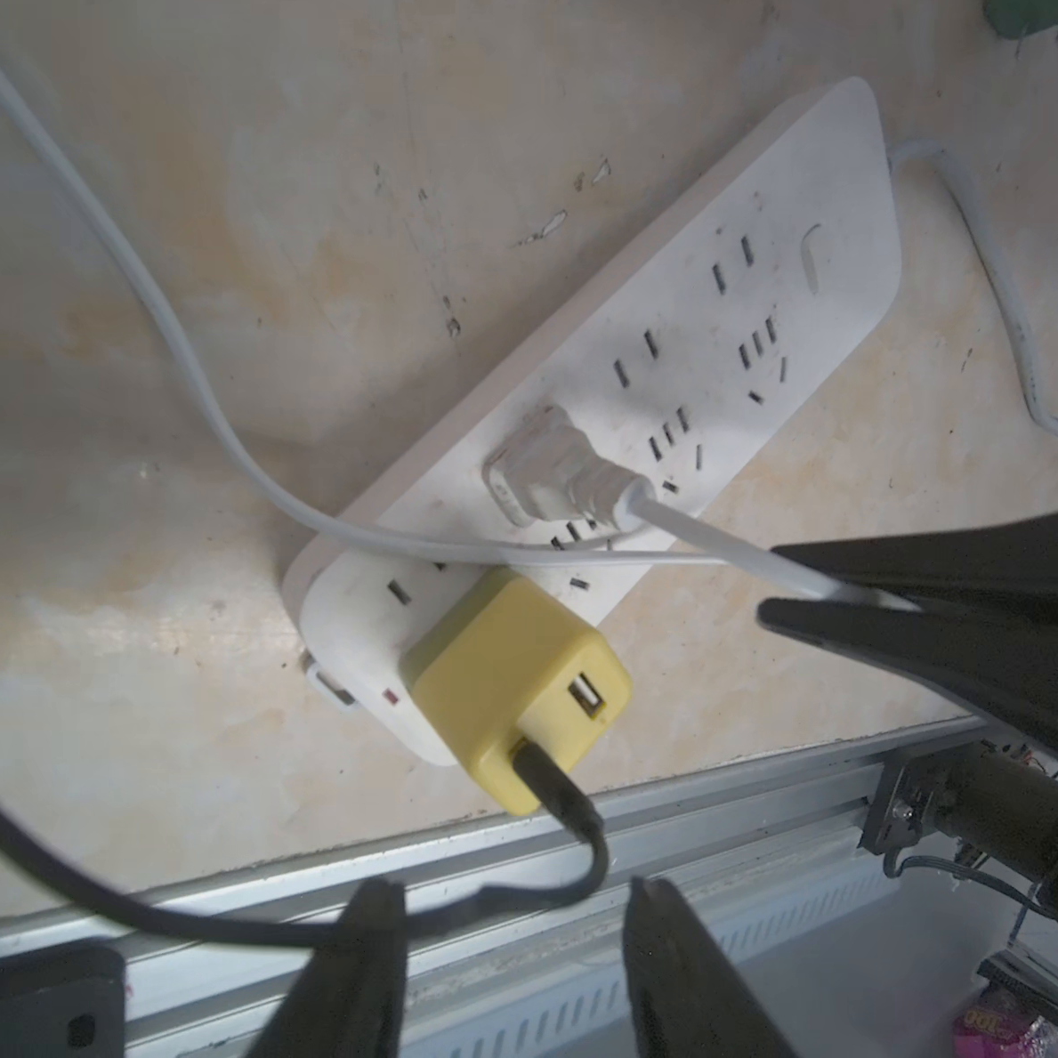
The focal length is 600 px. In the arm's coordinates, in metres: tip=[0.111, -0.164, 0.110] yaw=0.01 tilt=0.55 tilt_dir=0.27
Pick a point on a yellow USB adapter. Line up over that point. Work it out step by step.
Yellow USB adapter: at (517, 674)
Where the gripper would land: (340, 655)
Offset right in the picture ≈ 0.029 m
Offset up in the picture ≈ 0.007 m, after correcting for the viewing angle (in raw pixels, the point is below the landing spot)
Picture right, in the arm's axes = (cos(yaw), sin(yaw)) = (cos(0.01), sin(0.01)) = (1.000, 0.010)
Picture up, in the arm's axes = (-sin(yaw), cos(yaw)) = (-0.010, 1.000)
Move = offset right · picture right + offset up · picture up = 0.029 · (1.000, 0.010) + 0.007 · (-0.010, 1.000) = (0.029, 0.007) m
New position = tip + move = (0.111, -0.164) + (0.029, 0.007) = (0.140, -0.157) m
Distance to move = √(0.029² + 0.007²) = 0.030 m
Lined up already (within 0.02 m)? 0.030 ≥ 0.02, so no
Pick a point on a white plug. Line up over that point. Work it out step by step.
White plug: at (547, 476)
Where the gripper would land: (340, 655)
Offset right in the picture ≈ 0.048 m
Offset up in the picture ≈ 0.045 m
Picture right, in the arm's axes = (cos(yaw), sin(yaw)) = (cos(0.01), sin(0.01)) = (1.000, 0.010)
Picture up, in the arm's axes = (-sin(yaw), cos(yaw)) = (-0.010, 1.000)
Move = offset right · picture right + offset up · picture up = 0.048 · (1.000, 0.010) + 0.045 · (-0.010, 1.000) = (0.048, 0.045) m
New position = tip + move = (0.111, -0.164) + (0.048, 0.045) = (0.159, -0.119) m
Distance to move = √(0.048² + 0.045²) = 0.066 m
Lined up already (within 0.02 m)? 0.066 ≥ 0.02, so no
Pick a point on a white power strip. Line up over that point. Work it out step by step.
White power strip: at (779, 297)
Where the gripper would land: (340, 655)
Offset right in the picture ≈ 0.143 m
Offset up in the picture ≈ 0.085 m
Picture right, in the arm's axes = (cos(yaw), sin(yaw)) = (cos(0.01), sin(0.01)) = (1.000, 0.010)
Picture up, in the arm's axes = (-sin(yaw), cos(yaw)) = (-0.010, 1.000)
Move = offset right · picture right + offset up · picture up = 0.143 · (1.000, 0.010) + 0.085 · (-0.010, 1.000) = (0.142, 0.086) m
New position = tip + move = (0.111, -0.164) + (0.142, 0.086) = (0.253, -0.078) m
Distance to move = √(0.142² + 0.086²) = 0.166 m
Lined up already (within 0.02 m)? 0.166 ≥ 0.02, so no
